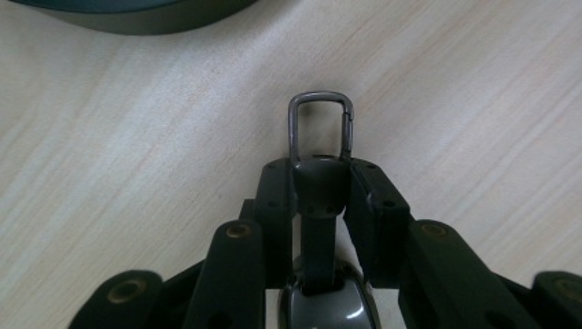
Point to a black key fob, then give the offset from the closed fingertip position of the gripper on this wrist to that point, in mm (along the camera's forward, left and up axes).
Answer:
[323,309], offset (-25, 0, -36)

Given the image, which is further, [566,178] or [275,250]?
[566,178]

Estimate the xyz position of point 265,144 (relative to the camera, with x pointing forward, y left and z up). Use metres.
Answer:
(0.113, 0.010, 0.008)

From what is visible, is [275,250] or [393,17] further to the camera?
[393,17]

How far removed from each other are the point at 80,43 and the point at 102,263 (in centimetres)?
8.3

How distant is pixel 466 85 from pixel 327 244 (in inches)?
3.24

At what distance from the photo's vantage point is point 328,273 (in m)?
0.09

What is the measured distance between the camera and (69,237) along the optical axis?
0.12m

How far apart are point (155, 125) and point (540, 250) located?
173 mm

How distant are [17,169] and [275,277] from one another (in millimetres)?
105

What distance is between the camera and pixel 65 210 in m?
0.11

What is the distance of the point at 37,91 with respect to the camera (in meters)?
0.10

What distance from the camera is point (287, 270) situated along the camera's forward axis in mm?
76

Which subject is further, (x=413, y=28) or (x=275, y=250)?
(x=413, y=28)

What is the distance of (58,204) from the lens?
0.11 meters

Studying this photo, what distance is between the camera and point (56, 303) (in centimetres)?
12.1

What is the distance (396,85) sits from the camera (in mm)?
112

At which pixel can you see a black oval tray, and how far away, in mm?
(137,17), 79 mm

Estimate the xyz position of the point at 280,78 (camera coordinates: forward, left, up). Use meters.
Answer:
(0.108, 0.004, 0.031)
